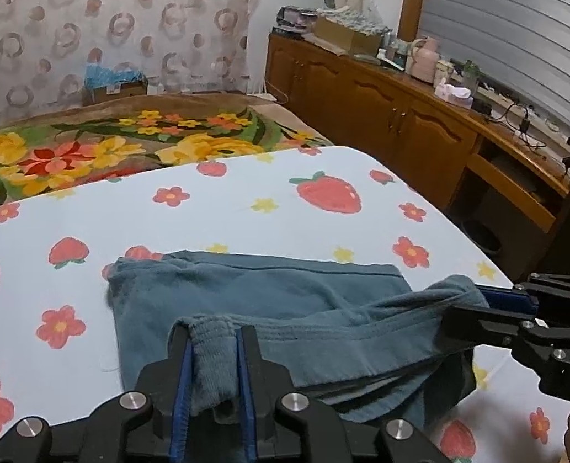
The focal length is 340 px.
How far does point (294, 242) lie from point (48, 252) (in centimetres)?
21.0

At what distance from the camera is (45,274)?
0.686ft

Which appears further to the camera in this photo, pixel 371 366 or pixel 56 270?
pixel 56 270

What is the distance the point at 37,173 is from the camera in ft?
2.450

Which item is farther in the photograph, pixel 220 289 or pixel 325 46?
pixel 325 46

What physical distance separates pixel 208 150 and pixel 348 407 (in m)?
0.946

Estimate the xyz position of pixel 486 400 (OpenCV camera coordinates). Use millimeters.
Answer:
(166, 124, 209)

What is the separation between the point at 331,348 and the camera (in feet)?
0.452

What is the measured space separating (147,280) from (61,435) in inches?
5.91

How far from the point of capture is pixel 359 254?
310 mm

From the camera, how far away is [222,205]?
0.321 m

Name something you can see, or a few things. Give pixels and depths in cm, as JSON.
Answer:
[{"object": "strawberry-print bed sheet", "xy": [225, 198], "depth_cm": 33.0}, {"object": "flowered blanket", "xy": [127, 148], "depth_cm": 92.5}, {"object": "wooden cabinet", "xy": [391, 121], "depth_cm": 149.4}]

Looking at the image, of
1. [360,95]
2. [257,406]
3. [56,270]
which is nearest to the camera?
[257,406]

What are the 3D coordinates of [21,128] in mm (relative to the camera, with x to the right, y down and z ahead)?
(-897, -392, 897)

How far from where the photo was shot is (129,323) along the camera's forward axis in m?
0.181

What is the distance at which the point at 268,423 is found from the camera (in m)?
0.071

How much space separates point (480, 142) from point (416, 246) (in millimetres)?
1124

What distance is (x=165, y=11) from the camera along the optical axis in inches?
61.94
